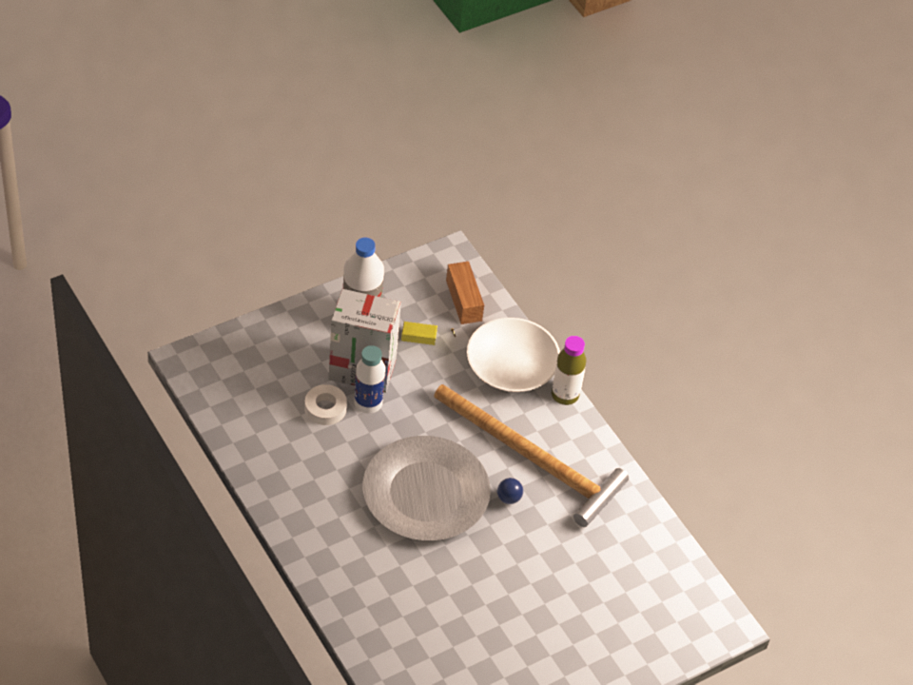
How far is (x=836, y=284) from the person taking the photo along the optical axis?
15.434ft

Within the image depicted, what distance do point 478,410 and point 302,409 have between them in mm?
272

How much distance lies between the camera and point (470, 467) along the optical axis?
329.9cm

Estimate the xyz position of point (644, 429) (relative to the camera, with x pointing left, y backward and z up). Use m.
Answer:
(-0.381, -4.418, -0.177)

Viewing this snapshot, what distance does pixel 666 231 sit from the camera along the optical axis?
15.630 ft

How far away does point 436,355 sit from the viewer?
11.308 feet

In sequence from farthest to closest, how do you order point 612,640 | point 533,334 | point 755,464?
point 755,464, point 533,334, point 612,640

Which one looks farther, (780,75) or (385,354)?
(780,75)

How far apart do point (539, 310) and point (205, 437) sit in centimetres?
141.4

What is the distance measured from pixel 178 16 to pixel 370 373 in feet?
6.633

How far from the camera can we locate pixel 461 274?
11.489 ft

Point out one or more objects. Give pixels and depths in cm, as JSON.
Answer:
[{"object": "ball", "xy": [510, 491], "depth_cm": 324.8}, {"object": "plate", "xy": [426, 488], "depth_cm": 327.9}]

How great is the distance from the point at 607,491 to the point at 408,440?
1.024ft

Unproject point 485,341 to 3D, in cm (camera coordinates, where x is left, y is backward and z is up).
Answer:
(-4.6, -345.3, 0.2)

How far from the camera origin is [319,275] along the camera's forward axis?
461.0cm

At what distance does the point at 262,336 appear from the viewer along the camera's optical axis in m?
3.444

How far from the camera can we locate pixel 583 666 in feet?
10.205

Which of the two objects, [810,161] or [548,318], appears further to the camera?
[810,161]
